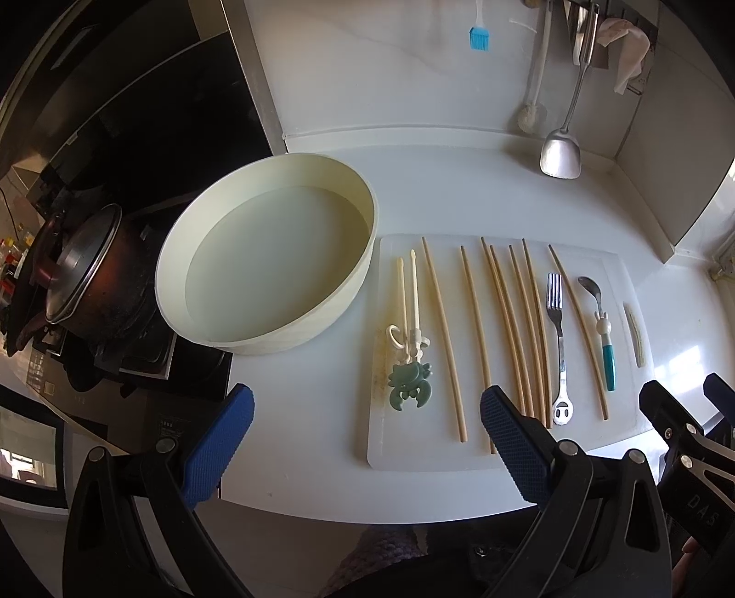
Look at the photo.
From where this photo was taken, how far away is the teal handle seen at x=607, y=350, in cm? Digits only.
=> 24.3
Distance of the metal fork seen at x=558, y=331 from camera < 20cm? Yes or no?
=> no
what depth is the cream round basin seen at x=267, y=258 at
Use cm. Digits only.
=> 34.2
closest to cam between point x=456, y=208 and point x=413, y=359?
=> point x=413, y=359
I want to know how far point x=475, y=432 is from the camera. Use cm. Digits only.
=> 24.0
